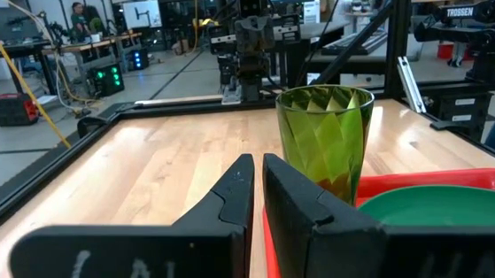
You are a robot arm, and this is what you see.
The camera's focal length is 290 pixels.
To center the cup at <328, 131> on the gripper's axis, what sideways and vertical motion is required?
7.2 cm right and 3.6 cm down
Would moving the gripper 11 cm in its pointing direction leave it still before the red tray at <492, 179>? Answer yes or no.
yes
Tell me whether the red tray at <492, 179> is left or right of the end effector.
right
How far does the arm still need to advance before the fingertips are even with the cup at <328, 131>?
13.0 cm
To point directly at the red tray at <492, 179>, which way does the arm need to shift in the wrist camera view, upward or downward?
down
